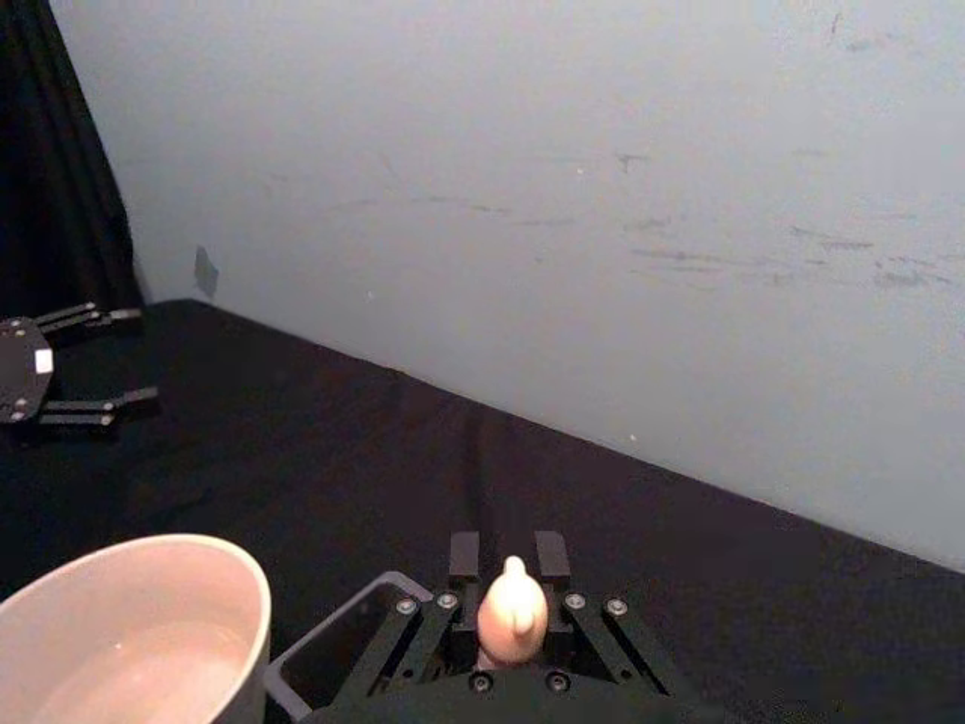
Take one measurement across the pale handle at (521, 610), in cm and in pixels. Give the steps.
True size ≈ 1.6 cm
Edge pixels: (478, 610), (548, 610)
Apparent size = 548 - 478 = 70 px
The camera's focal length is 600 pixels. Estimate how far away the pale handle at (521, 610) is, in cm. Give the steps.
Depth = focal length × true size / apparent size = 600 × 1.6 / 70 = 13.7 cm
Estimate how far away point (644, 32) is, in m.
0.343
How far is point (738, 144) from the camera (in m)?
0.336
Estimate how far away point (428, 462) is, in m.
0.462
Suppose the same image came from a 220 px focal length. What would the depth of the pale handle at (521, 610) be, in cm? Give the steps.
Depth = focal length × true size / apparent size = 220 × 1.6 / 70 = 5.0 cm
